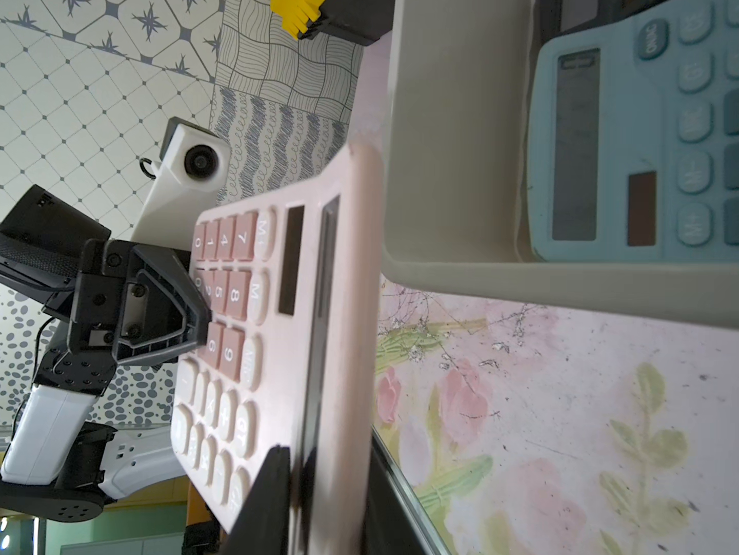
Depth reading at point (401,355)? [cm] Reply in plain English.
Approximately 44.0 centimetres.
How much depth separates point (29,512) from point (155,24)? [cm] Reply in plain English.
Estimated 16.9 centimetres.
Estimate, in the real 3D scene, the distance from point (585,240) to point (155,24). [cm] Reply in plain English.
They're about 67.4 centimetres apart.
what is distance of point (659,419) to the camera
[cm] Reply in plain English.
Maybe 22.4 centimetres.
